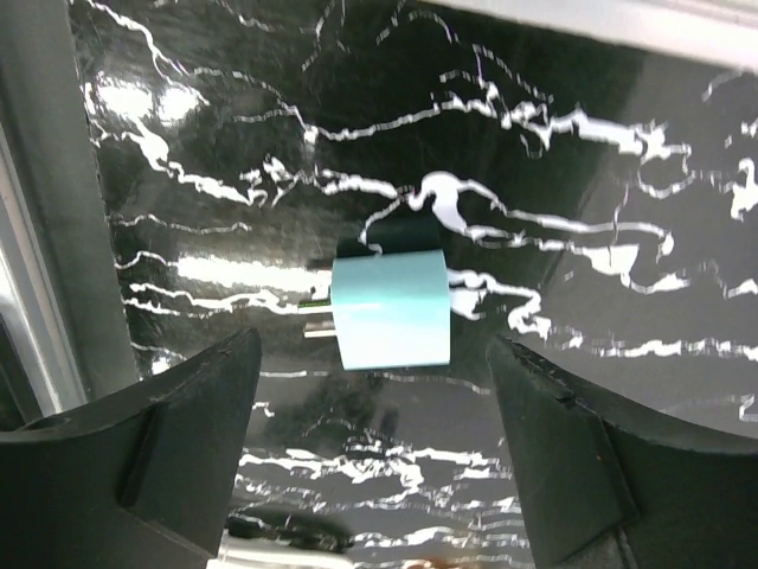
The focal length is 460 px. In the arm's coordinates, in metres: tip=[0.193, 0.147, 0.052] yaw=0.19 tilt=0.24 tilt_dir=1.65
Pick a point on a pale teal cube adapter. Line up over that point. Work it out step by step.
Pale teal cube adapter: at (391, 311)
Spot straight below the gripper: (374, 309)
Offset right in the image ≈ 0.007 m
Offset up in the image ≈ 0.000 m
Image right, in the arm's axes = (cos(yaw), sin(yaw)) = (cos(0.19), sin(0.19)) = (0.982, 0.189)
Image up, in the arm's axes = (-sin(yaw), cos(yaw)) = (-0.189, 0.982)
Move = offset right * image right + offset up * image up = 0.007 * (0.982, 0.189) + 0.000 * (-0.189, 0.982) = (0.007, 0.001) m
Goal = tip + move = (0.193, 0.147) + (0.007, 0.001) = (0.200, 0.148) m
Distance to move = sqrt(0.007^2 + 0.001^2) = 0.007 m
Lined up before moving (within 0.02 m)? 0.007 < 0.02, so yes
